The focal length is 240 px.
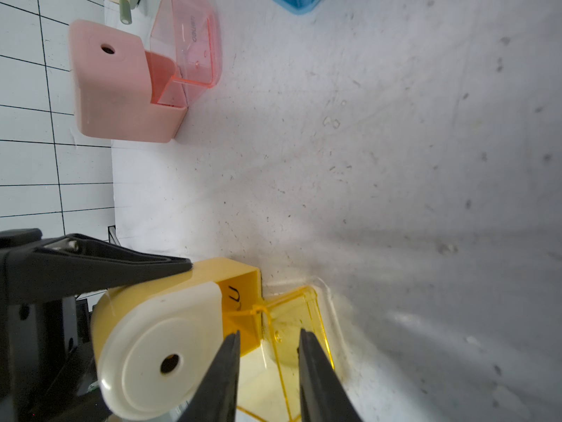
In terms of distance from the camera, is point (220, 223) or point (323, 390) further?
point (220, 223)

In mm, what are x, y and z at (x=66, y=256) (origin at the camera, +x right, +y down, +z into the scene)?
(-102, 20, 108)

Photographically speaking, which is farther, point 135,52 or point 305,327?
point 135,52

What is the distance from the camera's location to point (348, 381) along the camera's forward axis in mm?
113

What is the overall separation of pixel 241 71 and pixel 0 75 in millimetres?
588

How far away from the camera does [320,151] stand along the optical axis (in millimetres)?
111

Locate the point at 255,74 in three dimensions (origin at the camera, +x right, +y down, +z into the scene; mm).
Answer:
(-16, -75, 138)

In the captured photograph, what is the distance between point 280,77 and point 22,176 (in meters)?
0.629

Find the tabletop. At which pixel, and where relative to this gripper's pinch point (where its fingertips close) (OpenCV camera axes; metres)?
[417, 164], offset (0.051, -0.066, -0.012)

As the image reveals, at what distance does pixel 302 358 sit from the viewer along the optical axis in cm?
8.5

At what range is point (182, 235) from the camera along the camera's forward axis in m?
0.241

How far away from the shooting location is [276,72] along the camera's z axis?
0.125 metres

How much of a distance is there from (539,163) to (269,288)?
0.411 ft

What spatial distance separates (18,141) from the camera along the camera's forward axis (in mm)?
446

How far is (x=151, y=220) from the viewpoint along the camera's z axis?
317mm

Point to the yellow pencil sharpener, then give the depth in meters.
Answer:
(161, 328), 0.098 meters

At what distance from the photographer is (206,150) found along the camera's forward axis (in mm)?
190

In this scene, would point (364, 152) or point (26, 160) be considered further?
point (26, 160)

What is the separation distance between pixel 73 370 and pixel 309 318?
126 mm
